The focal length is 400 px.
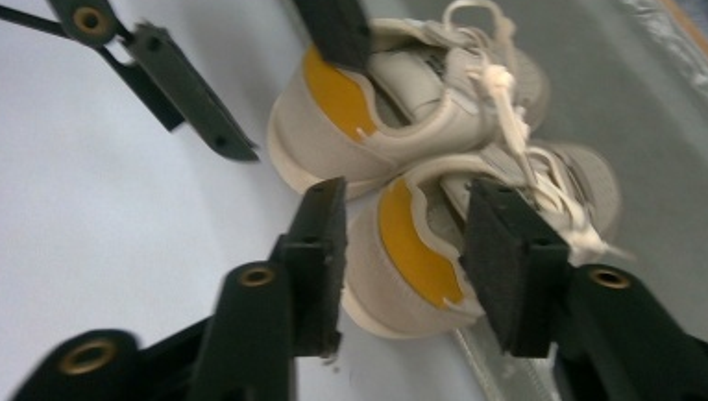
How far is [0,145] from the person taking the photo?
19.7 cm

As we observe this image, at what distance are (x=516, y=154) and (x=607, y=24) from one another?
23.2 centimetres

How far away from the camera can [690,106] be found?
0.889 feet

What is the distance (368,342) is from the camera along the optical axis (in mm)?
190

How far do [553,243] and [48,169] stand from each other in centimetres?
22.2

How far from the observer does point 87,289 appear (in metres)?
0.181

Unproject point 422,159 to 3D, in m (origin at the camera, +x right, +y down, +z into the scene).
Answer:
(0.028, -0.017, 0.164)

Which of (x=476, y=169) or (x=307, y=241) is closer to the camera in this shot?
(x=307, y=241)

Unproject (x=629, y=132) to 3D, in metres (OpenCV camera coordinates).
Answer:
(0.181, -0.045, 0.255)

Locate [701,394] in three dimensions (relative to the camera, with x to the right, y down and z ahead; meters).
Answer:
(0.041, 0.023, 0.046)

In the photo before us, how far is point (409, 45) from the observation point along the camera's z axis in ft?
0.561

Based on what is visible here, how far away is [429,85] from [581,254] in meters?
0.088

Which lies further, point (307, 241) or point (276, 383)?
point (307, 241)

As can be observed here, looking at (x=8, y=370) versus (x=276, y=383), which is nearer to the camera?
(x=276, y=383)

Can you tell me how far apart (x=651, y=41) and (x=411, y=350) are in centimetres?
28.8

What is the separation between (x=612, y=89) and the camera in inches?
10.48

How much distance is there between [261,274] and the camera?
0.072m

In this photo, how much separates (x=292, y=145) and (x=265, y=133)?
5.2 cm

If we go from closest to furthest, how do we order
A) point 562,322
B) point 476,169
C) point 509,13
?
point 562,322
point 476,169
point 509,13

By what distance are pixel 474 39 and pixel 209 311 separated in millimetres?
165

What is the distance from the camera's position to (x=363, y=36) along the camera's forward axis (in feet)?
0.338

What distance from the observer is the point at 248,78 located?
229mm

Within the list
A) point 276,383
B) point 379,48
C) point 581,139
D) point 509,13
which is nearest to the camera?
point 276,383
